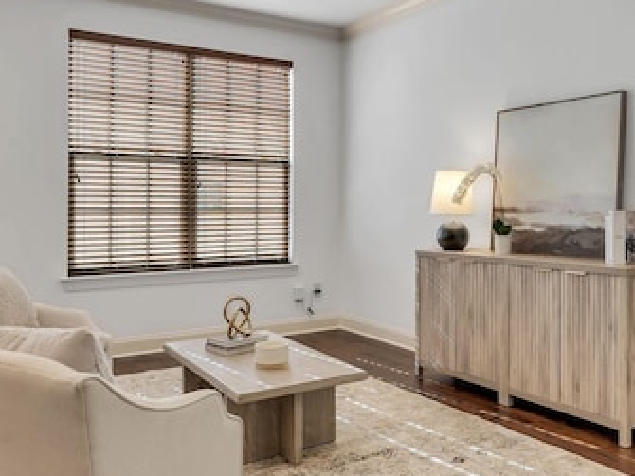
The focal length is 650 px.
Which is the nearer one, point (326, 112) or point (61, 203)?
point (61, 203)

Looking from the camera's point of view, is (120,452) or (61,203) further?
(61,203)

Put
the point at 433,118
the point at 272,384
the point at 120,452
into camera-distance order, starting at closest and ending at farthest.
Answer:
1. the point at 120,452
2. the point at 272,384
3. the point at 433,118

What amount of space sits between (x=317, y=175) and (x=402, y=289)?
141 cm

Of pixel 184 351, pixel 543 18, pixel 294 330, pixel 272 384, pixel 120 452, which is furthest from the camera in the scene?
pixel 294 330

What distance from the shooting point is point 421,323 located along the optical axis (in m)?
4.38

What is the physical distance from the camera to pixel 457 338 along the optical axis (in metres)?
4.08

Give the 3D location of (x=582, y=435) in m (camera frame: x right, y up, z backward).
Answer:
(1.36, -1.01, -3.25)

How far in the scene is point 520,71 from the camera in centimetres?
412

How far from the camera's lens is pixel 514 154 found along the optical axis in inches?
162

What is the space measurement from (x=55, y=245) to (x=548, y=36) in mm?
3764

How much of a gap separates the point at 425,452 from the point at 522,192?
182 cm

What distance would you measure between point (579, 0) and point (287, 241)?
10.7ft

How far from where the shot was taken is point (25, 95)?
4.83m

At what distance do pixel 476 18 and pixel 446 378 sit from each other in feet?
8.29

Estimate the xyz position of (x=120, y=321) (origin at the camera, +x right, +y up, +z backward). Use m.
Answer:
(-1.51, -0.64, -5.24)

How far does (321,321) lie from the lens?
604 centimetres

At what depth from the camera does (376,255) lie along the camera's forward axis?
564 cm

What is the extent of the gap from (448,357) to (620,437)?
4.17 feet

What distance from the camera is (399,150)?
532 cm

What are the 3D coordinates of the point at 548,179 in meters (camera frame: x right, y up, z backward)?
(1.42, 0.36, -3.85)

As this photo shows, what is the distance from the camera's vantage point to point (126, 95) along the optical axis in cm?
520

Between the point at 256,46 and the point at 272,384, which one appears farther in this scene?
the point at 256,46
